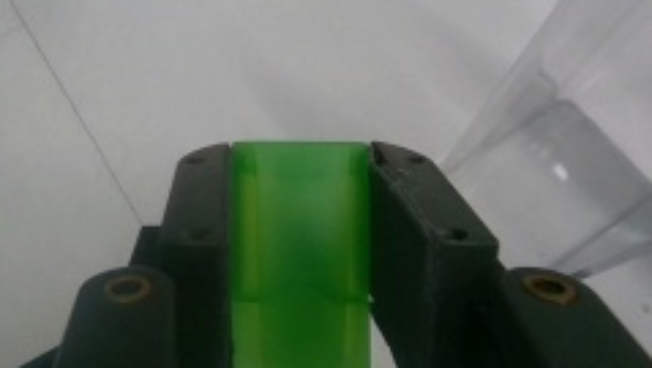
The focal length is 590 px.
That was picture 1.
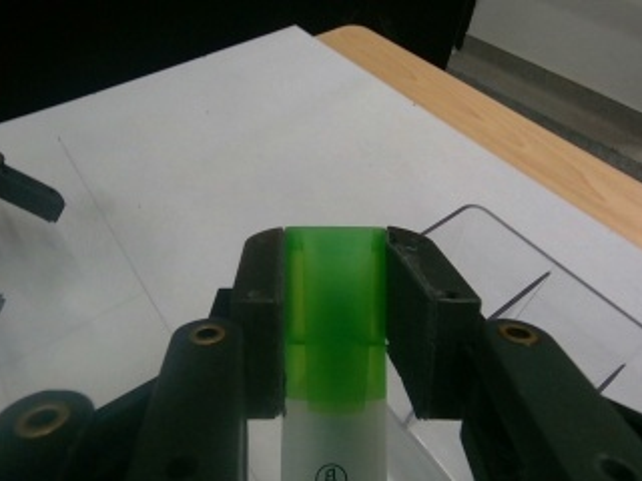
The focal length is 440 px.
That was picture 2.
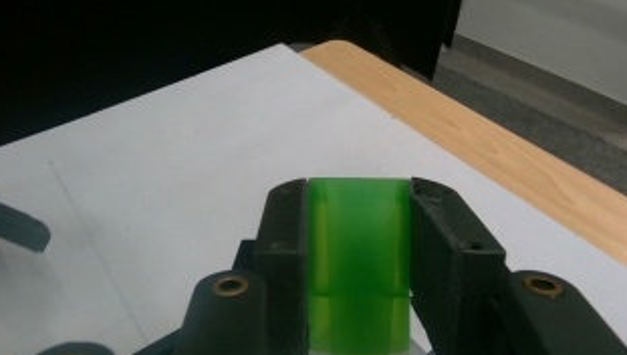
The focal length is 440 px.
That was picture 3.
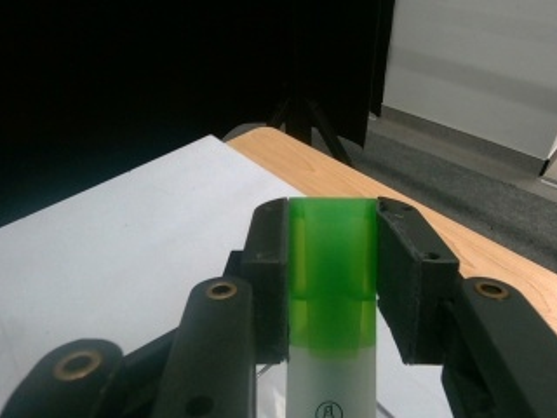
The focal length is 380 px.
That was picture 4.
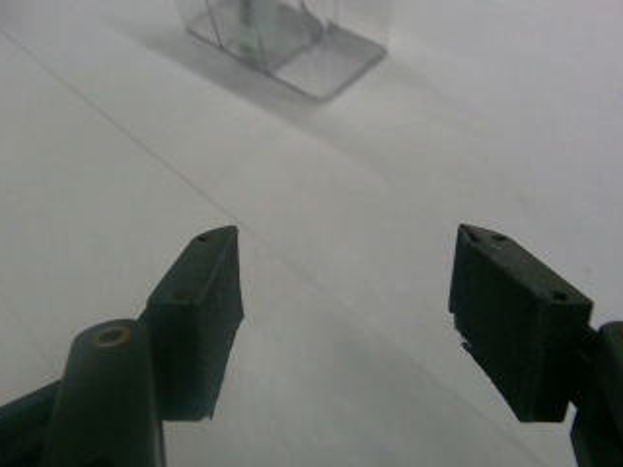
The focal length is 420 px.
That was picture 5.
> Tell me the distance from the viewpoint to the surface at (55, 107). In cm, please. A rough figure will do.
~25 centimetres
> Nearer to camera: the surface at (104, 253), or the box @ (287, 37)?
the surface at (104, 253)
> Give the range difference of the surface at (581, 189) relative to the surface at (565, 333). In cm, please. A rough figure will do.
~11 centimetres
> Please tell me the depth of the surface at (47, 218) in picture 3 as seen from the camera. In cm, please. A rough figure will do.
~35 centimetres
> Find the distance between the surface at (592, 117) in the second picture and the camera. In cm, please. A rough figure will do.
~153 centimetres
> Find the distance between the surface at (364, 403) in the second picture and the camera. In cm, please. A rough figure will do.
~8 centimetres
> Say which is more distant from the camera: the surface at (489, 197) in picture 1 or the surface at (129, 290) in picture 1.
the surface at (489, 197) in picture 1
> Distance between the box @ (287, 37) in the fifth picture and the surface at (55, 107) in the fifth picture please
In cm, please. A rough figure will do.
~14 centimetres
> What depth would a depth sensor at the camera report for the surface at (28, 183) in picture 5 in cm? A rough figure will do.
~22 centimetres
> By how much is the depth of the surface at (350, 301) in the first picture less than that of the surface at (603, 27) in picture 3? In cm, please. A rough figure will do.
130 centimetres
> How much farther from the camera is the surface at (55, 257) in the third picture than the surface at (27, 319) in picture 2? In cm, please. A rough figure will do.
6 centimetres
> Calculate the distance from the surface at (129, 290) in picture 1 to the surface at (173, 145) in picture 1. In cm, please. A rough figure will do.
~11 centimetres
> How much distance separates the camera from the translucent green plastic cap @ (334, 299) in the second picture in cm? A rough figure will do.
~9 centimetres
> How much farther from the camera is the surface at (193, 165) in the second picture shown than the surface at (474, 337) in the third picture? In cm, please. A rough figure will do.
28 centimetres
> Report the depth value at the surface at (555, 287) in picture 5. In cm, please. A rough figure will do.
~7 centimetres
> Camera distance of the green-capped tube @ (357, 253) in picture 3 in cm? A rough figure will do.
~9 centimetres
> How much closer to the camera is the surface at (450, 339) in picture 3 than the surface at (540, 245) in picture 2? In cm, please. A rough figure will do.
25 centimetres
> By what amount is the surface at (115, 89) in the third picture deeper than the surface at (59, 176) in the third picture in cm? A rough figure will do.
~50 centimetres
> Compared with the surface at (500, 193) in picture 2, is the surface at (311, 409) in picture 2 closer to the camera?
yes
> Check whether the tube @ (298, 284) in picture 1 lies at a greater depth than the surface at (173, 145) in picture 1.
no
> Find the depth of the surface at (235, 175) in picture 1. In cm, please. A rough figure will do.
~9 centimetres
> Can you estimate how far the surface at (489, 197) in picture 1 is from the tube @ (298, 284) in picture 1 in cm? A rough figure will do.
~11 centimetres
